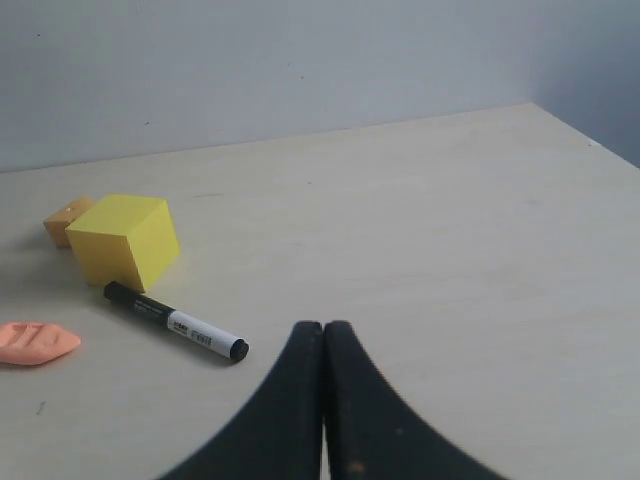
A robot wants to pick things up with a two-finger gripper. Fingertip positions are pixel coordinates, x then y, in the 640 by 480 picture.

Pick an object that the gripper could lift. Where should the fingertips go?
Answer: [[152, 338], [186, 310]]

